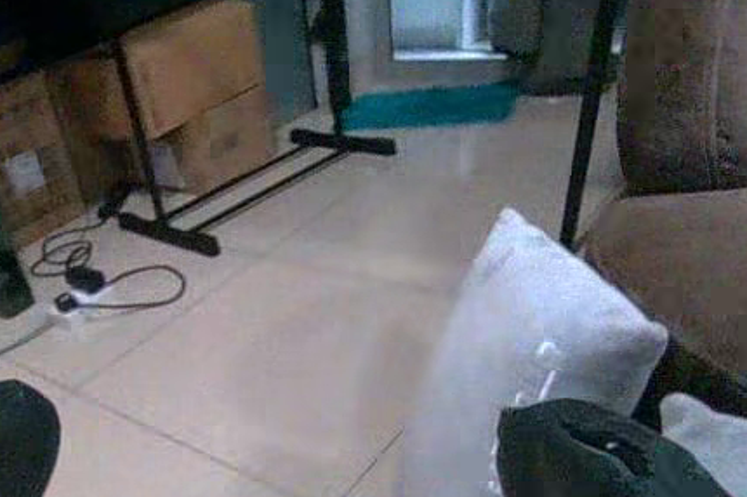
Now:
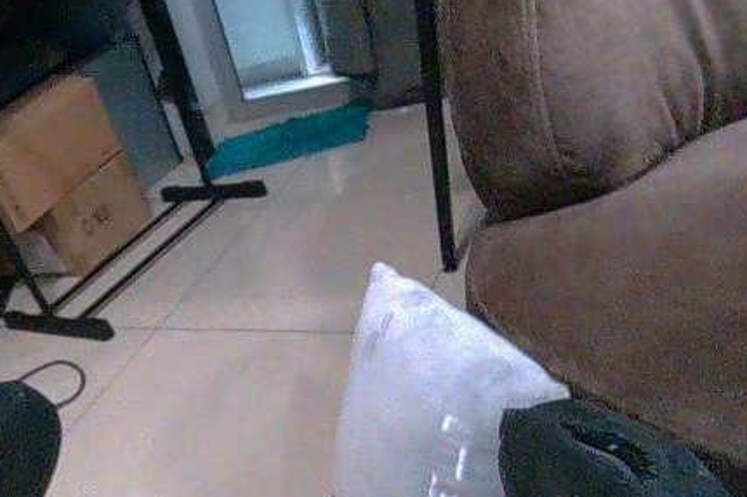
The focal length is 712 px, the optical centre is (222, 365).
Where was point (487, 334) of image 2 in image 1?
[599, 280]
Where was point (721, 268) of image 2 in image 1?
out of view
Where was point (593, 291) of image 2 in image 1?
[714, 261]
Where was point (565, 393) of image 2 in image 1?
[664, 336]
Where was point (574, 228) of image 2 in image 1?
[710, 207]
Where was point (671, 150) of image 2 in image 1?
out of view
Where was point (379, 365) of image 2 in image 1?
[489, 293]
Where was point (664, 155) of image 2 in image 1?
out of view
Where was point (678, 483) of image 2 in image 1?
on the gripper
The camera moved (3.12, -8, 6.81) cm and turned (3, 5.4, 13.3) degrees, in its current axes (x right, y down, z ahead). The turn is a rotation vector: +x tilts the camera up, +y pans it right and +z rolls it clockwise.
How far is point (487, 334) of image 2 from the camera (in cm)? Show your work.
In image 1: (599, 280)
Lens distortion: small
Corrected for the turn = (599, 280) rotated by (-3, -5.4, -13.3) degrees = (492, 247)
Parallax in y = 247 - 334 = -87 px
Pixels from centre = 247 - 365 = -118 px
Depth = (focal length × move down - pixels from centre × move ahead) / parallax = (712 × (-8) - (-118) × 6.81) / (-87) = (-5696 - (-803.58)) / (-87) = -4892.42 / (-87) = 56.2 cm
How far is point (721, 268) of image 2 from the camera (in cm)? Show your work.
In image 1: out of view, so can't triangulate
Depth by eye ≈ 50.2 cm
